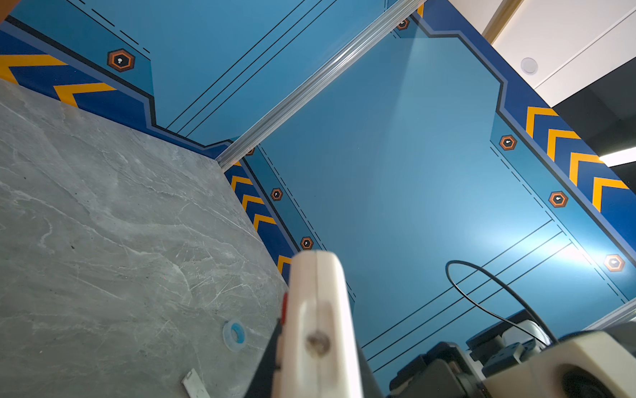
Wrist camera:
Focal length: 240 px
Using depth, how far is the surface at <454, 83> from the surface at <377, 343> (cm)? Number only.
81.1
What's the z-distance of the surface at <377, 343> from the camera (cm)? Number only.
77.2
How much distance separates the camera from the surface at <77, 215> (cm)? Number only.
32.8
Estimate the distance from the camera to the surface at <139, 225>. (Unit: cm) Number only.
40.8
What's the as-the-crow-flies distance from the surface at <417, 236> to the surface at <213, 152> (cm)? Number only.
74.8
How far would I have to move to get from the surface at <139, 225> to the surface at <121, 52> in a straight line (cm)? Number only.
30.4
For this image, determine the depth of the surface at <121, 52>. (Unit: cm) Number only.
43.6
